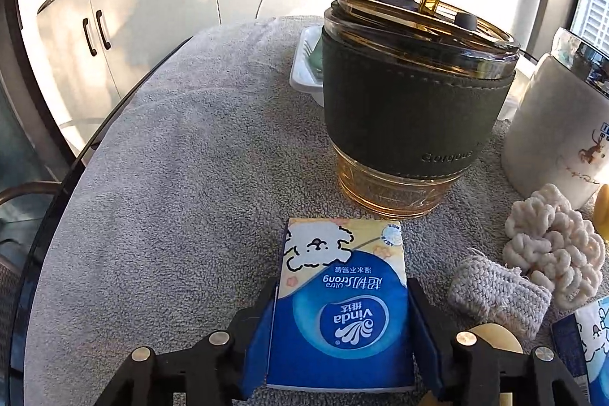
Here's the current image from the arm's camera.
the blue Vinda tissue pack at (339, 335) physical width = 5 centimeters
